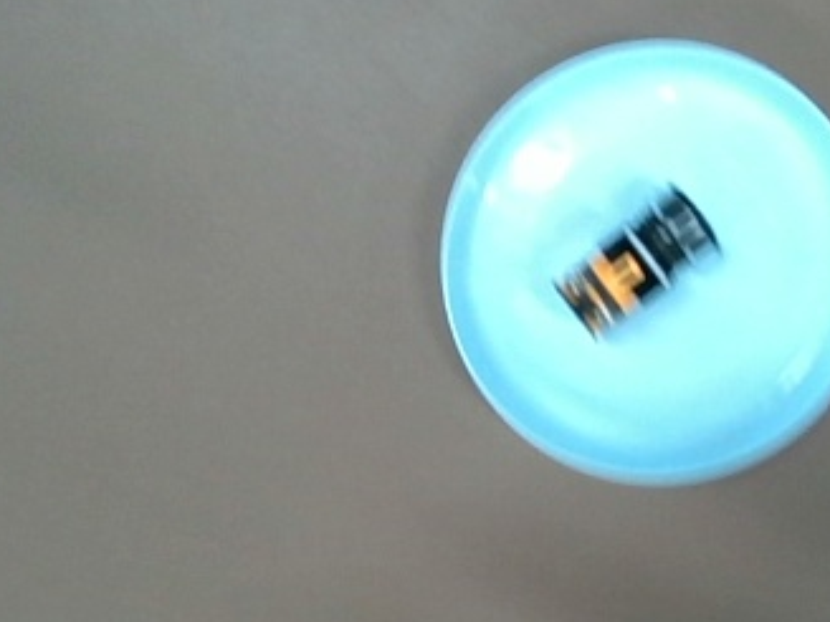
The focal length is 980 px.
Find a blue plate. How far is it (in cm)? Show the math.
Pixel: (722, 370)
Opposite edges: (504, 107), (816, 418)
Apparent size = √((816 − 504)² + (418 − 107)²) = 441 px
Real size ≈ 19.1 cm
Depth = focal length × real size ÷ apparent size = 980 × 19.1 ÷ 441 = 42.4 cm
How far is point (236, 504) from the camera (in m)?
0.464
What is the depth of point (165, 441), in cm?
46.1
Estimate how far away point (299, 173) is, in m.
0.440
